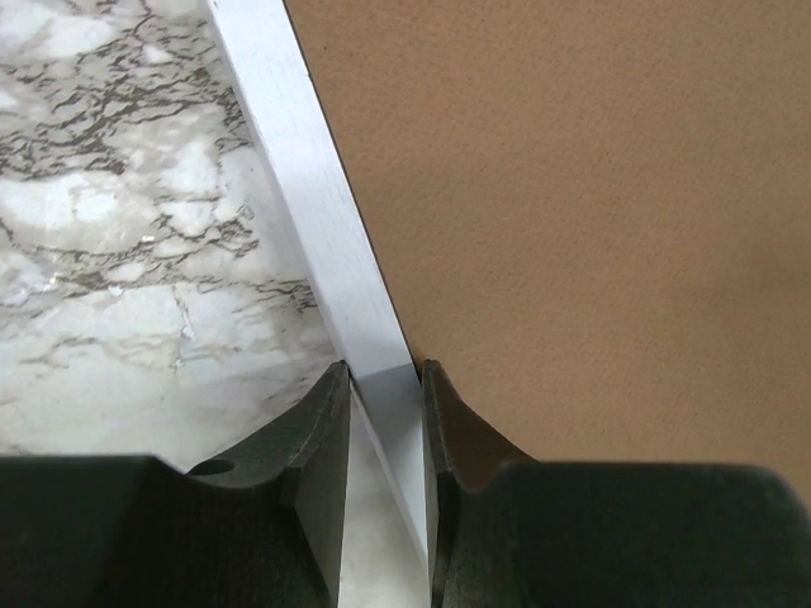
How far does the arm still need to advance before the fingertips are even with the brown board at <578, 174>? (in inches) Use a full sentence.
Counting only the direction the gripper points, the brown board at <578, 174> is ahead of the jaw tips by 2.3 in.
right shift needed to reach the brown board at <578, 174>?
Yep.
